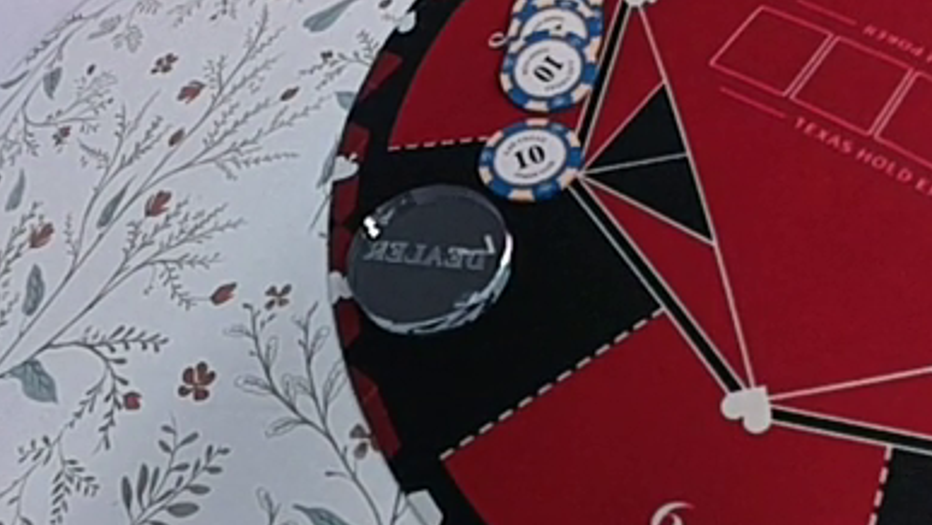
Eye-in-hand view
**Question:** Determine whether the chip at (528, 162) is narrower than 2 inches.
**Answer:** yep

